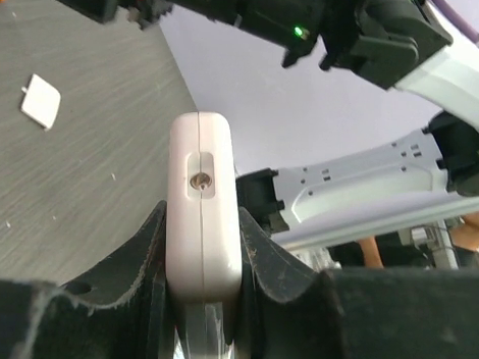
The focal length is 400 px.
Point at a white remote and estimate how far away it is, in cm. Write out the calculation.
Position in the image: (203, 226)
Edge pixels: (166, 252), (241, 252)
Apparent size = 241 - 166 = 75 px
Physical size ≈ 1.8 cm
Depth = focal length · physical size / apparent size = 400 · 1.8 / 75 = 9.6 cm
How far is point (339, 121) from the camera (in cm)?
79.3
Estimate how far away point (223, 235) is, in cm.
9.4
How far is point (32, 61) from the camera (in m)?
0.39
